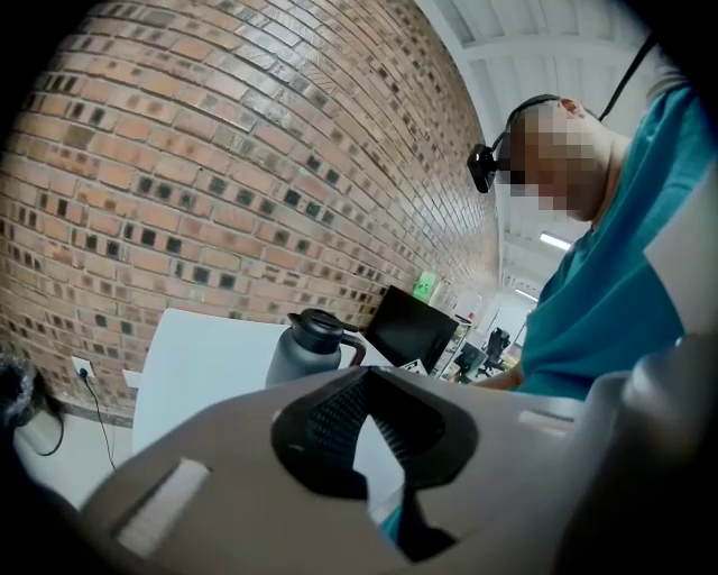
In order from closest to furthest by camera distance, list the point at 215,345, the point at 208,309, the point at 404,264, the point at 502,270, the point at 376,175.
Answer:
the point at 215,345
the point at 208,309
the point at 376,175
the point at 404,264
the point at 502,270

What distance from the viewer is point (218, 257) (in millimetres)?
384

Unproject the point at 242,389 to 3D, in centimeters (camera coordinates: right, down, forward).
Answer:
(-26.3, 23.1, 29.6)

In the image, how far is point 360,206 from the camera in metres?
0.596

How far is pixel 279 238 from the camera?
47.5 centimetres

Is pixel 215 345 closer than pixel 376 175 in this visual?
Yes

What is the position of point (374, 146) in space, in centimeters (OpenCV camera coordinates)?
(4.3, -49.9, 51.4)

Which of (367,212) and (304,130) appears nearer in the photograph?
(304,130)

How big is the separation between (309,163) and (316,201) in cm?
11.8

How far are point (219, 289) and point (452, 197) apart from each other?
4.203 feet

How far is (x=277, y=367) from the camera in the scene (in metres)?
0.287

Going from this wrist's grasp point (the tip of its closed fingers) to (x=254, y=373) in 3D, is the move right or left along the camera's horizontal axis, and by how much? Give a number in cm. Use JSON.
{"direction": "left", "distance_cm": 27.5}

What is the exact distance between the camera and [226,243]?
383 millimetres

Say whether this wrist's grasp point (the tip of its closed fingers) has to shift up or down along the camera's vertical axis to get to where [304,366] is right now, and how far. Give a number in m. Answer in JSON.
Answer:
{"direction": "down", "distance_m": 0.092}

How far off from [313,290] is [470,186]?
52.55 inches

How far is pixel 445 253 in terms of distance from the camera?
1.198 meters

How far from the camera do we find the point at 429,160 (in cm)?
70.0

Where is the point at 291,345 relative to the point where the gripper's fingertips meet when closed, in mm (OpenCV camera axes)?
(-136, 56, 175)

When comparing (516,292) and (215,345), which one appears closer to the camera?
(215,345)

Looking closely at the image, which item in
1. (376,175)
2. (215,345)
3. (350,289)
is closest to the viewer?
(215,345)

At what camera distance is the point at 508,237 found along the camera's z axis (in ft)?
8.840

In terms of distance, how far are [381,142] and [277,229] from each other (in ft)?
1.621

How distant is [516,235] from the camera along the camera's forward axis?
259.2cm

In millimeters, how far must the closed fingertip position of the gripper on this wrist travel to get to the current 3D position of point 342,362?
526

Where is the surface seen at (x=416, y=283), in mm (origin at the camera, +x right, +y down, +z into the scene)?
(351, -9, 1065)

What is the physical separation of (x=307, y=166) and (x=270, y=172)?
0.358ft

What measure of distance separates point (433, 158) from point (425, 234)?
0.409 metres
